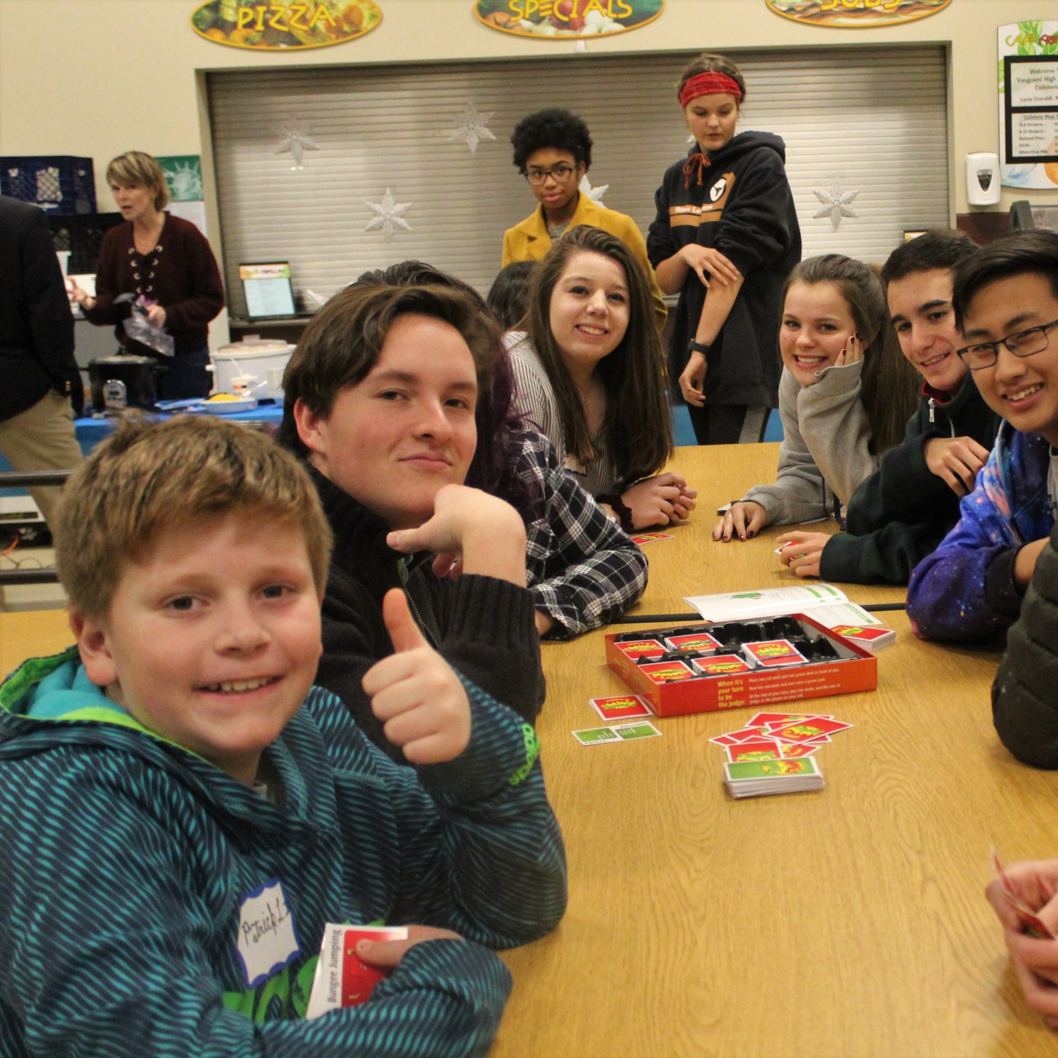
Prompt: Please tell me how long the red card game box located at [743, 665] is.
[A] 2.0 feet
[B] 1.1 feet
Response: [B] 1.1 feet

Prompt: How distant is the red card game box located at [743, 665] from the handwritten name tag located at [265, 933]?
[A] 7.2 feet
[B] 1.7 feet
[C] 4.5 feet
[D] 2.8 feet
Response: [D] 2.8 feet

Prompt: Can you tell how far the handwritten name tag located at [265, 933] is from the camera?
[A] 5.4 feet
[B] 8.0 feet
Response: [A] 5.4 feet

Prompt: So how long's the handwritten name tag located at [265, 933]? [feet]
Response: 0.3 feet

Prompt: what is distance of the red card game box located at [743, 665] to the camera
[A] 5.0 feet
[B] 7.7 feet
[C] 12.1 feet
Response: [B] 7.7 feet

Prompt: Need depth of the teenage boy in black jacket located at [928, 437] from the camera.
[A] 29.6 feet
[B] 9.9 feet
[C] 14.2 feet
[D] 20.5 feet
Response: [B] 9.9 feet

